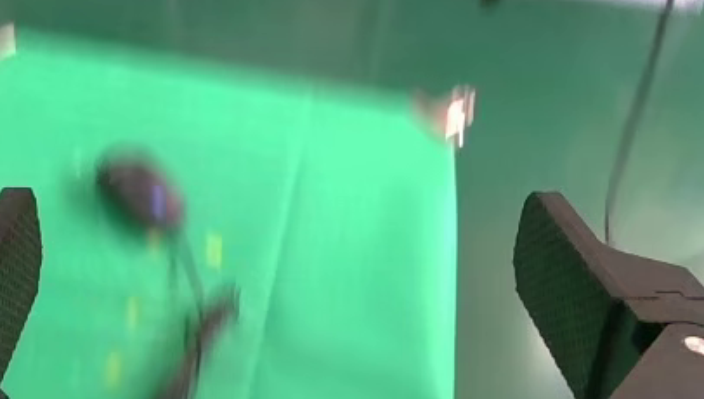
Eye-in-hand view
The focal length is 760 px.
Which one is farther, camera-wise: the mouse or the surface at (144, 387)? Reply in plain English.
The mouse is the more distant one.

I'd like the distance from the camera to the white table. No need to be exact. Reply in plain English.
I can't see the white table here.

